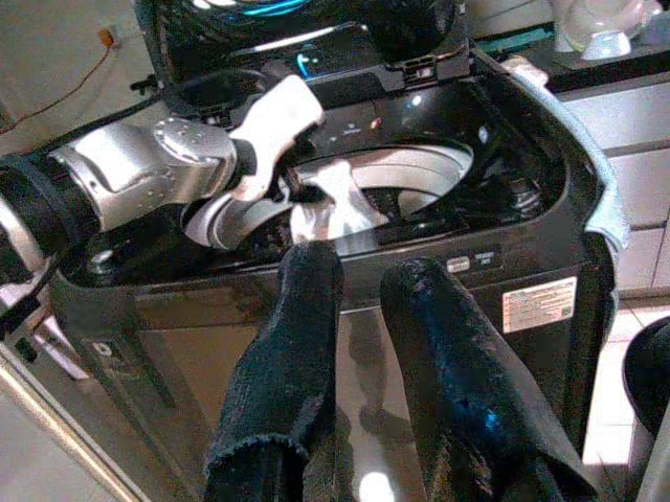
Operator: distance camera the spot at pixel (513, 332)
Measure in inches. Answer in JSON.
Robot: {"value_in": 16.6}
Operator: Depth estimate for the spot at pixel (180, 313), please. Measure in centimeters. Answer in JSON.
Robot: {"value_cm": 44.7}
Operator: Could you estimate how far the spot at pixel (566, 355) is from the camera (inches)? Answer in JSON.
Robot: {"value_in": 17.2}
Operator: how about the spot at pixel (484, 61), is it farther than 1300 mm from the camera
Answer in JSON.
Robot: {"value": false}
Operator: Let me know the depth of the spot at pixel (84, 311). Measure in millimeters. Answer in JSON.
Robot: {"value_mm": 474}
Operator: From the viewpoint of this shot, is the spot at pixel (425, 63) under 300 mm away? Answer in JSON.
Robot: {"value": false}
